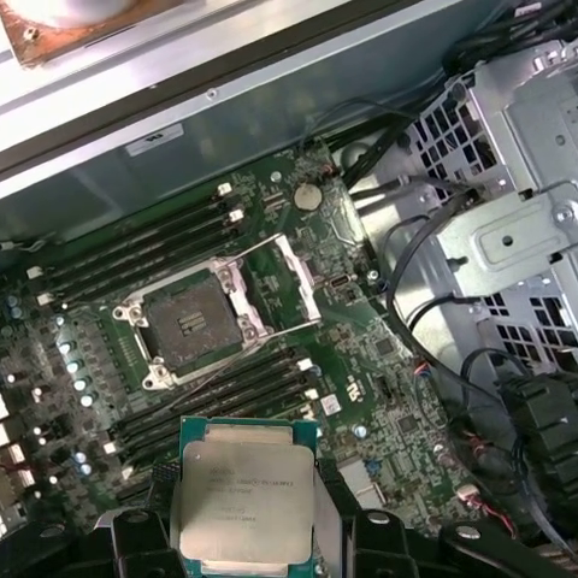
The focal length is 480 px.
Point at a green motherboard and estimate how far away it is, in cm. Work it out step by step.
Pixel: (228, 300)
Opposite edges: (41, 468), (388, 329)
Apparent size = √((388 - 41)² + (468 - 329)²) = 374 px
Real size ≈ 27.2 cm
Depth = focal length · real size / apparent size = 480 · 27.2 / 374 = 34.9 cm
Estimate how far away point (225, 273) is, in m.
0.34
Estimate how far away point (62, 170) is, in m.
0.20
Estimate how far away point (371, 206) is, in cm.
36.6
